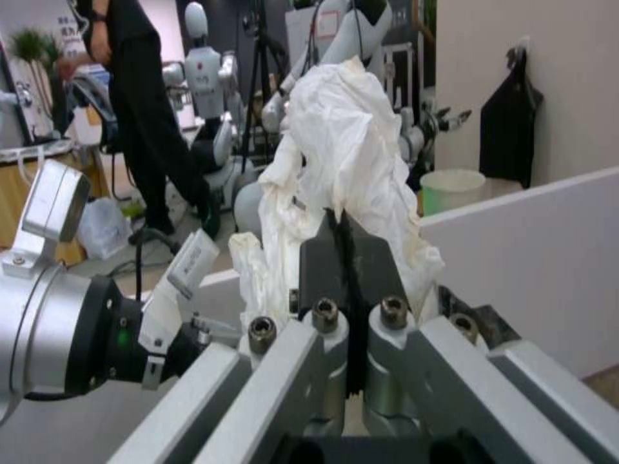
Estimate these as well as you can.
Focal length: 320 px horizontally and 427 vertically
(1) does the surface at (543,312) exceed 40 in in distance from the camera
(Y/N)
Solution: N
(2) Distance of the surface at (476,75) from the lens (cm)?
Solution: 150.0 cm
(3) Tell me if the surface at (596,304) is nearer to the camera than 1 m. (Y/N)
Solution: Y
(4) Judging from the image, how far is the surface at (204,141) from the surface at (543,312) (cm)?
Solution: 221.4 cm
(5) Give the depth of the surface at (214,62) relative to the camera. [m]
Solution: 2.386 m
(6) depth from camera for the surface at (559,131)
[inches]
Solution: 45.2 in
